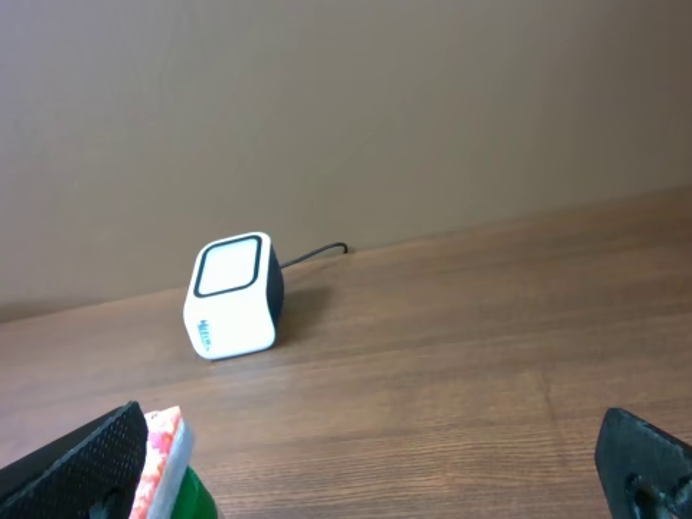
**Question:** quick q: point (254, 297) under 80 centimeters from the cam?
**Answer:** Yes

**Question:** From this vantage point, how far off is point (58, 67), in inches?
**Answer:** About 23.1 inches

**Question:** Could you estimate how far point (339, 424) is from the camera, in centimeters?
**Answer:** About 36.1 centimeters

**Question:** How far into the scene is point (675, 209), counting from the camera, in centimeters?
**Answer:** About 51.2 centimeters

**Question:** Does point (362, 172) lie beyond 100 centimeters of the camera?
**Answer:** No

